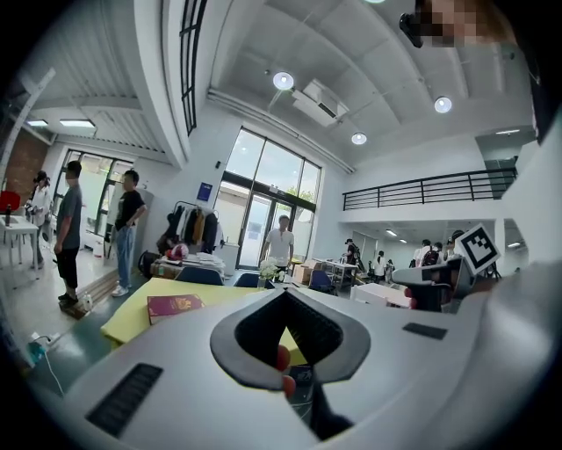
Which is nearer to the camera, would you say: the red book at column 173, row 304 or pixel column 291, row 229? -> the red book at column 173, row 304
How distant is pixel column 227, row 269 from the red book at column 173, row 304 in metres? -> 2.86 metres
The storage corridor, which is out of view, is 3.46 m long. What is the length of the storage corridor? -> The storage corridor is 3.46 m long.
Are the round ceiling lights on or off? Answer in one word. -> On
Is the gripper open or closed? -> It looks open
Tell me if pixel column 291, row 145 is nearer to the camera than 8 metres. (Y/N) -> Y
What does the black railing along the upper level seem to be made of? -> The black railing seems to be made of metal.
